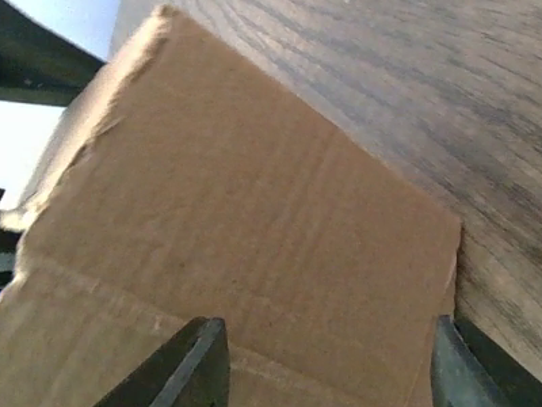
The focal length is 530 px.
Find the depth of point (473,212).
5.3 inches
Given point (473,200) and point (327,0), return the one closer to the camera.
point (473,200)
What's the depth to point (260,399)?
4.3 inches
